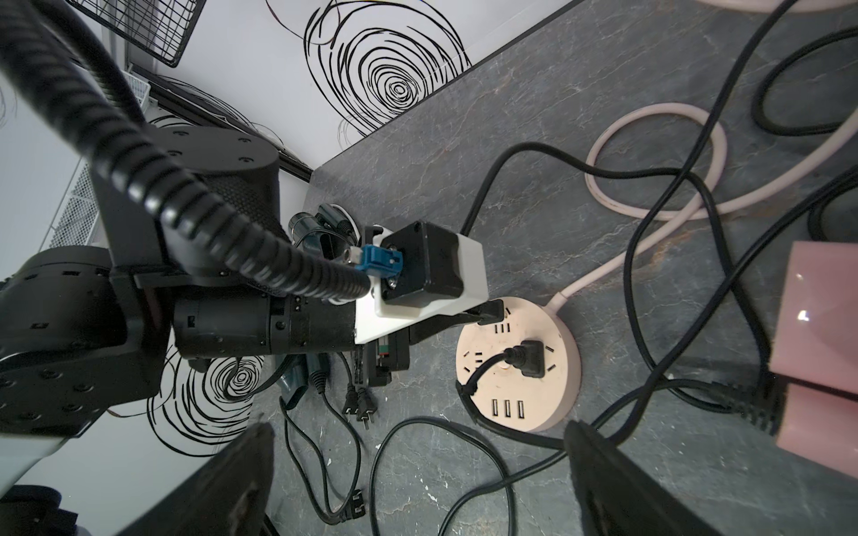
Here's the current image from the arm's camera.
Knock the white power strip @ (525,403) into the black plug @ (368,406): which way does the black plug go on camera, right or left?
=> left
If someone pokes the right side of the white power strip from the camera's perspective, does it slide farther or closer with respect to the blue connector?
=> closer
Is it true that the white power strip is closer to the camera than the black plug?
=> yes
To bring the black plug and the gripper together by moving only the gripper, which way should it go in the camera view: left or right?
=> left
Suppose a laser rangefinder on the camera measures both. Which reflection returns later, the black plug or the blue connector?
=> the black plug
